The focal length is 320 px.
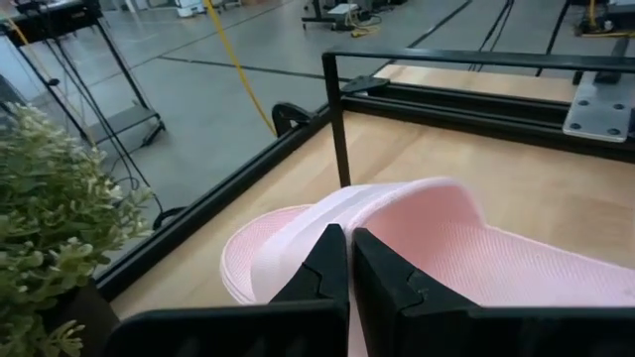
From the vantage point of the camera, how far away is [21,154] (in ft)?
0.53

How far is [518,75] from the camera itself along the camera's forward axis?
1.612 feet

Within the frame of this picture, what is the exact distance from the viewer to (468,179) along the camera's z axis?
336 millimetres

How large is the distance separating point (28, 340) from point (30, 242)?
0.154ft

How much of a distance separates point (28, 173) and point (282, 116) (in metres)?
0.34

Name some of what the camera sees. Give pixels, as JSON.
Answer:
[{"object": "strap", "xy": [297, 233]}]

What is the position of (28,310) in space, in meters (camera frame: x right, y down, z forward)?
(-0.137, 0.061, 0.150)

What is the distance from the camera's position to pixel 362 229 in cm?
10.2

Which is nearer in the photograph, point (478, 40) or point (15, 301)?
point (15, 301)

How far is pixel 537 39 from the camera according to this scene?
271.4cm

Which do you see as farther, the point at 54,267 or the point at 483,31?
the point at 483,31

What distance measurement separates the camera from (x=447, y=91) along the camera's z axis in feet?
1.50

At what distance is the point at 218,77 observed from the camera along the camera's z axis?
10.747 feet

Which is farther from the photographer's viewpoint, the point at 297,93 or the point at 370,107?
the point at 297,93

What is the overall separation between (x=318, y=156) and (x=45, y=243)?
302 millimetres

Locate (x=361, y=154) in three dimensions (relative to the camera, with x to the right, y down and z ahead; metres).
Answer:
(0.053, -0.035, 0.407)

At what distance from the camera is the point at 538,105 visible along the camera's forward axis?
0.38 meters

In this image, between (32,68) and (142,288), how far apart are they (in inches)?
102.58
